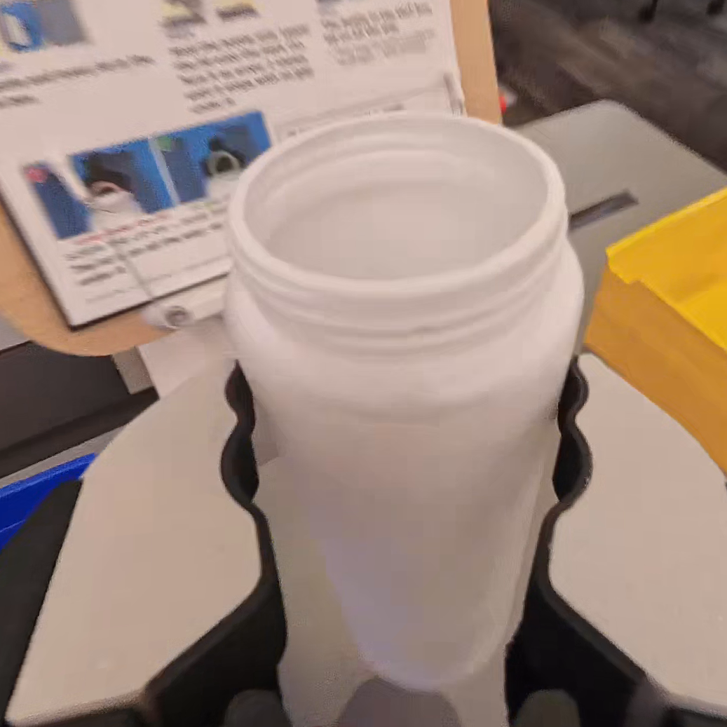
Of the point at 404,575 and the white bottle at pixel 402,426, which has the smaller depth? Return JSON. -> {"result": "white bottle at pixel 402,426"}
What is the Euclidean distance between the point at 552,663 and the white bottle at pixel 402,426? (in centimeters) Return JSON. -> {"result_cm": 4.4}
From where this photo was taken, how far away is the point at 321,3? (in centimeters) Return JSON. -> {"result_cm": 34.0}
